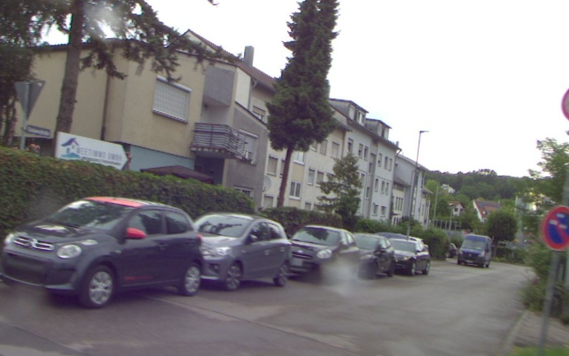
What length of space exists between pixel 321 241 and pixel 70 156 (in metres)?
8.37

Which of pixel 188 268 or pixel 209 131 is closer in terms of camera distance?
pixel 188 268

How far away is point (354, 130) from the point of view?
53630mm

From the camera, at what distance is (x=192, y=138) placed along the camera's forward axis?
74.1ft

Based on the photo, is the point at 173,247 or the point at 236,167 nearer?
the point at 173,247

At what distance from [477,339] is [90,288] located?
256 inches

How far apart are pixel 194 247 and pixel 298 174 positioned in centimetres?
3433

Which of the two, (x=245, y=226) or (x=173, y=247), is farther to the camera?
(x=245, y=226)

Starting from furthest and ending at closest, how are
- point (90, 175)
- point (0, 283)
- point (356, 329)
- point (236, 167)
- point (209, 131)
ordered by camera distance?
1. point (236, 167)
2. point (209, 131)
3. point (90, 175)
4. point (356, 329)
5. point (0, 283)

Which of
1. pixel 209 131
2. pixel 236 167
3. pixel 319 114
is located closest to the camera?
pixel 319 114

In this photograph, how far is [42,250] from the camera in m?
6.88

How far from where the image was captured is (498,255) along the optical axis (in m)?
80.3

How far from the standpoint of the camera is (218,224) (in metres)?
12.7

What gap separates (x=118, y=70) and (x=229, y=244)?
10.9m

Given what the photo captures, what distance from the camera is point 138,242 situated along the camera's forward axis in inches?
306

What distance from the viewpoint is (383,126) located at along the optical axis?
63.0 meters

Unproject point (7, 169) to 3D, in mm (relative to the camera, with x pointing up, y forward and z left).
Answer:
(154, 9148, 4789)

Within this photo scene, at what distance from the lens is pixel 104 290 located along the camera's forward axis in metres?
7.21

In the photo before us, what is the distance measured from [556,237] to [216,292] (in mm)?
5350

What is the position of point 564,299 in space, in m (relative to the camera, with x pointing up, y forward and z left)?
(-3.13, 15.61, -7.37)

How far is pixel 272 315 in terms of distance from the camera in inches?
340

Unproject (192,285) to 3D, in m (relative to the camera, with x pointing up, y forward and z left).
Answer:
(-1.75, 9.31, 1.57)

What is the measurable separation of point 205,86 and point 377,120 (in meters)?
39.7
